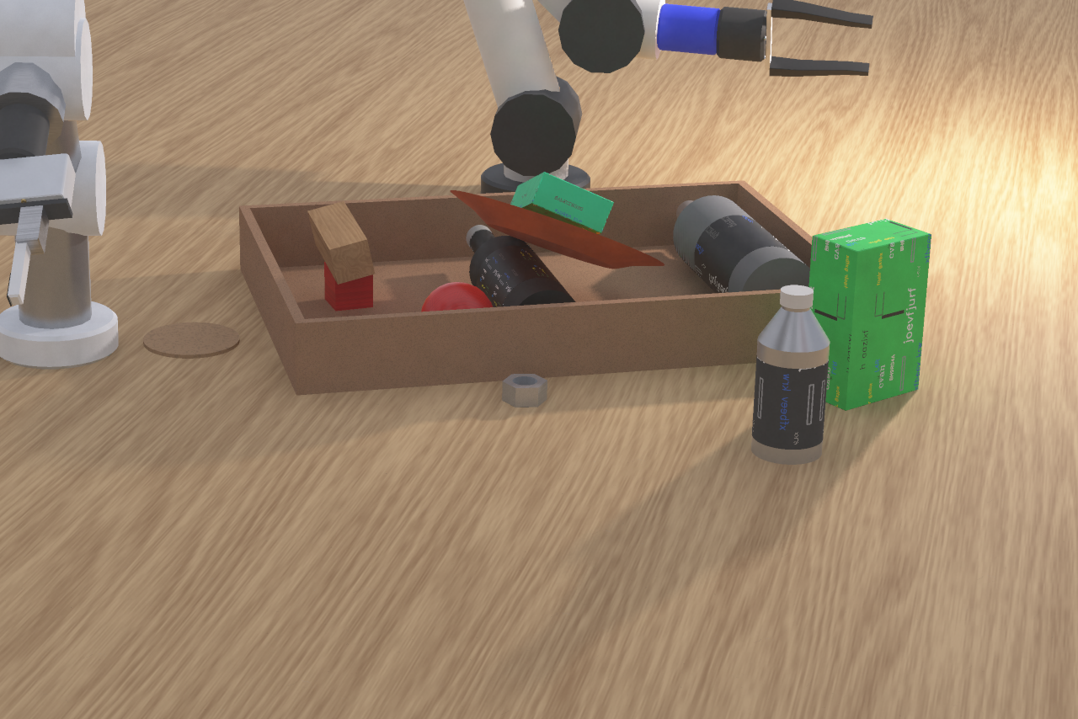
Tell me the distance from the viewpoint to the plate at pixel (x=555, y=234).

Around 2.41 metres.

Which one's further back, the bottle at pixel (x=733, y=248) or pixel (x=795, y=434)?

The bottle at pixel (x=733, y=248).

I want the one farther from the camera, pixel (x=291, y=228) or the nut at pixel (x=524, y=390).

Pixel (x=291, y=228).

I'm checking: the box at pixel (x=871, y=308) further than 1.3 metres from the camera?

Yes.

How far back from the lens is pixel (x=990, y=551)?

Around 2.01 metres.

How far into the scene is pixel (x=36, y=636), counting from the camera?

Around 1.82 metres.

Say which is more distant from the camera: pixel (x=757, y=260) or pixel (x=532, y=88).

Pixel (x=532, y=88).

